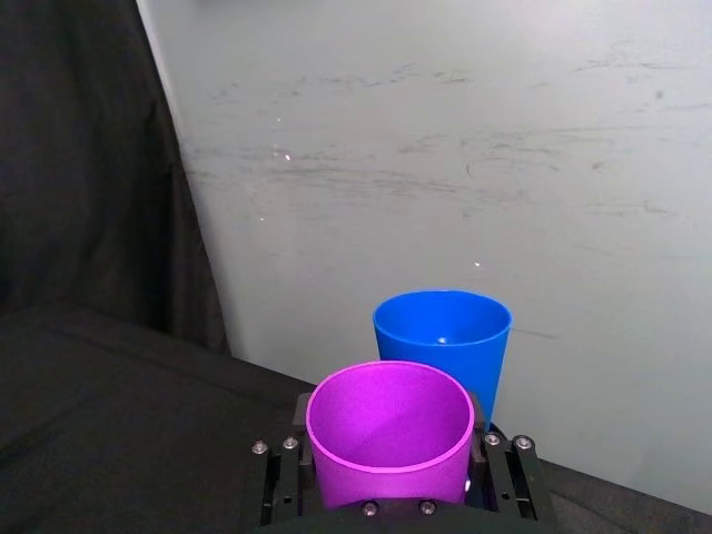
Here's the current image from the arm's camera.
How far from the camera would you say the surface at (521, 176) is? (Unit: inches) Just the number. 20.7
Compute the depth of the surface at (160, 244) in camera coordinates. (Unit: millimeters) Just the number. 835
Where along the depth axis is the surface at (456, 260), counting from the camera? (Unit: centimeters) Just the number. 61.6
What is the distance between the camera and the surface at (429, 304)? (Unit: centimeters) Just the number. 21.2
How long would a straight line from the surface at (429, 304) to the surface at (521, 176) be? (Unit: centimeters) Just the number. 37.5
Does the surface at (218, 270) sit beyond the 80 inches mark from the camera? Nope.
